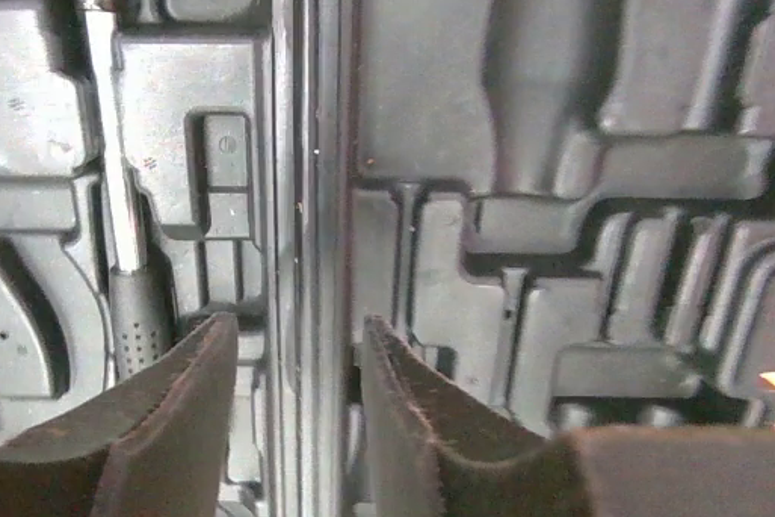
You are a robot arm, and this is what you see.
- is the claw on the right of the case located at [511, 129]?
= no
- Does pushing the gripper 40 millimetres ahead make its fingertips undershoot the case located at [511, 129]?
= yes
